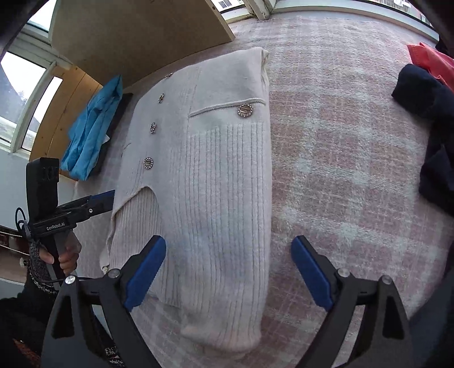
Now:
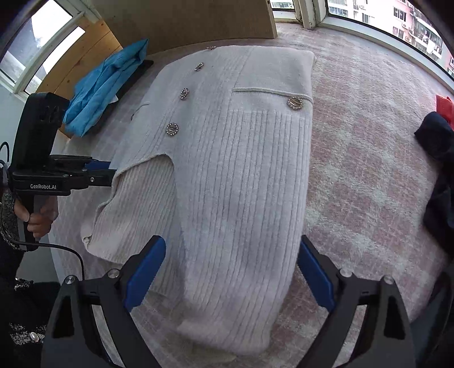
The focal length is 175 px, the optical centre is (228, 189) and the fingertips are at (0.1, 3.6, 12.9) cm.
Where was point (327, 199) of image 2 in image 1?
[302, 195]
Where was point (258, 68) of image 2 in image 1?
[208, 85]
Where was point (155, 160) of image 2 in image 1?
[142, 192]
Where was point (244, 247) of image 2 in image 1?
[219, 257]
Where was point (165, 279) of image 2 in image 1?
[175, 293]
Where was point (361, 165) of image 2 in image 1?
[334, 149]
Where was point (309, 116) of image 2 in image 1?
[261, 118]
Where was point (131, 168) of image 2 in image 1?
[126, 203]
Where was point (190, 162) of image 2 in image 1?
[166, 191]
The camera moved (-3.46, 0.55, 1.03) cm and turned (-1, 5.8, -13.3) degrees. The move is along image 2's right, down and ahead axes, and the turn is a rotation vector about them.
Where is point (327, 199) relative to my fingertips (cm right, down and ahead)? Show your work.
In image 1: (302, 195)
Lens distortion: too large to triangulate
Depth ≈ 11.9 cm
Right of the camera ≈ 7.6 cm
Down from the camera ≈ 0.8 cm
Offset = (right, down, depth) - fingertips = (7.6, 0.8, 11.9) - (0.1, 3.6, 12.9) = (7.5, -2.8, -1.0) cm
Between the fingers? no
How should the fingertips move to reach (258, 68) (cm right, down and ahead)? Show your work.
In image 1: (208, 85)
Lens distortion: too large to triangulate
Depth ≈ 13.1 cm
Right of the camera ≈ 2.8 cm
Down from the camera ≈ -11.1 cm
Offset = (right, down, depth) - fingertips = (2.8, -11.1, 13.1) - (0.1, 3.6, 12.9) = (2.7, -14.7, 0.2) cm
Between the fingers? no
